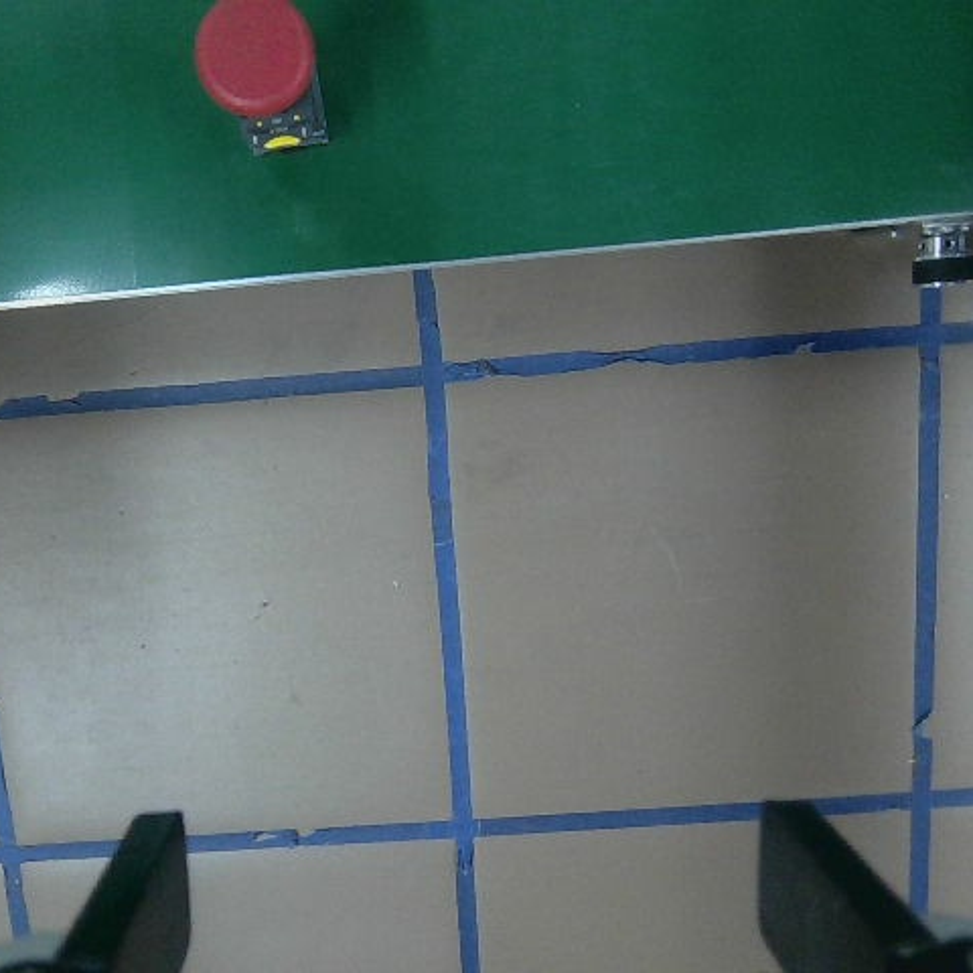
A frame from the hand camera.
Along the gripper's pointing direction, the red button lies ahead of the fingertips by 16.6 cm.
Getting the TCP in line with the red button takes 5.8 cm to the left and 18.0 cm up.
